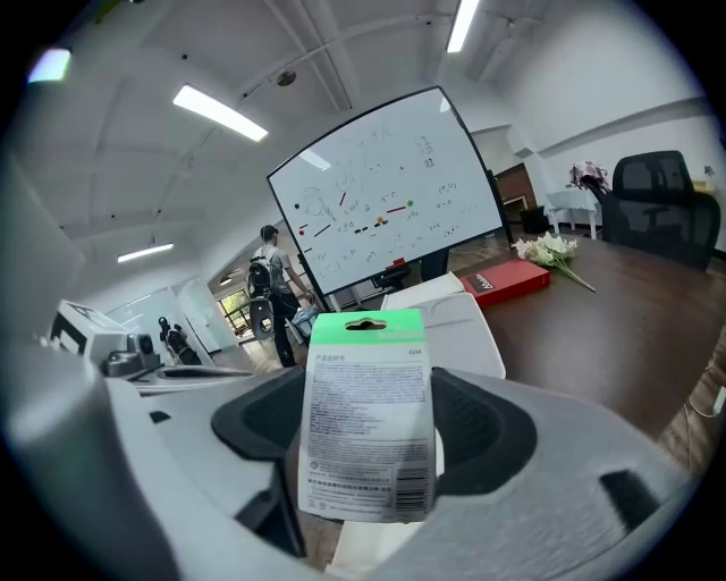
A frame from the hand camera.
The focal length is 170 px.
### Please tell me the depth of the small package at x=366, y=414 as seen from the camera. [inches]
About 2.9 in from the camera.

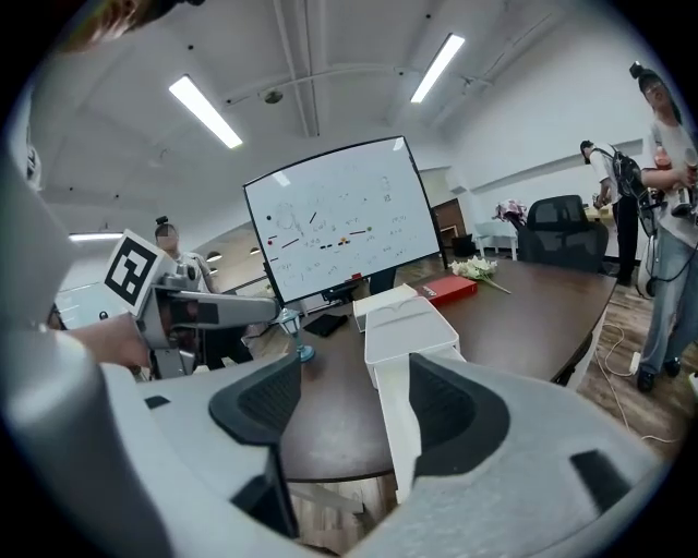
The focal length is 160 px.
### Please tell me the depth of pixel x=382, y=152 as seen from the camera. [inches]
About 37.9 in from the camera.

